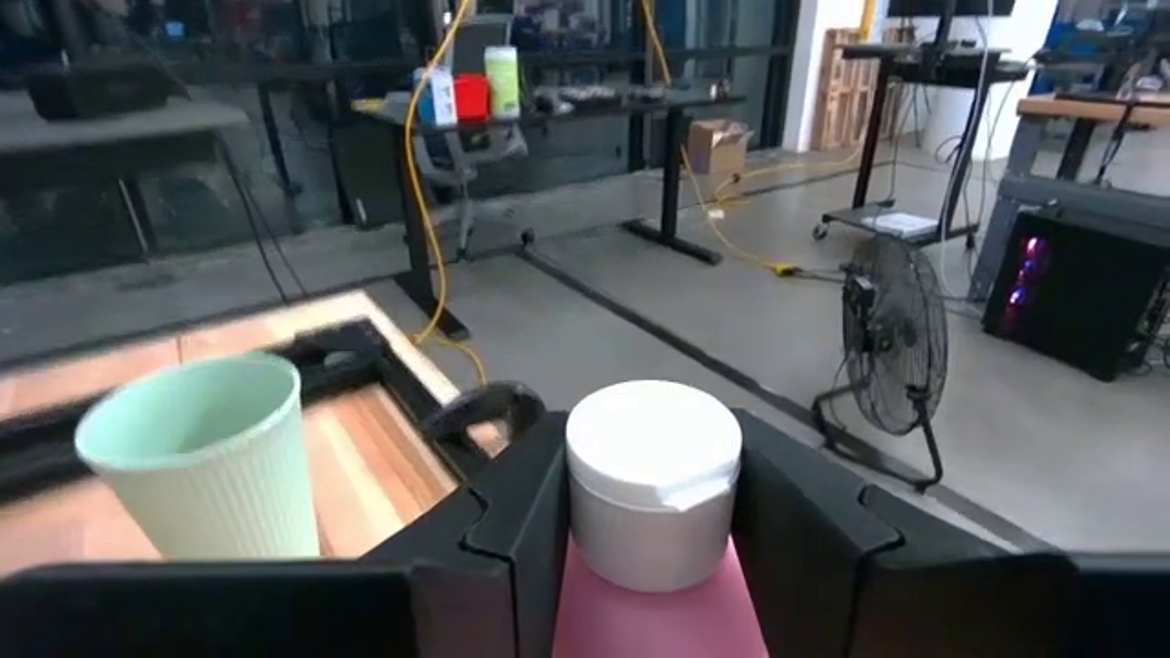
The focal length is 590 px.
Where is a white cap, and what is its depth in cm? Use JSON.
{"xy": [651, 432], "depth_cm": 9.1}
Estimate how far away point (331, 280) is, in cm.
277.1
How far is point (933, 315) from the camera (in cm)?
141.6
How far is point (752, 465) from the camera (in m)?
0.085
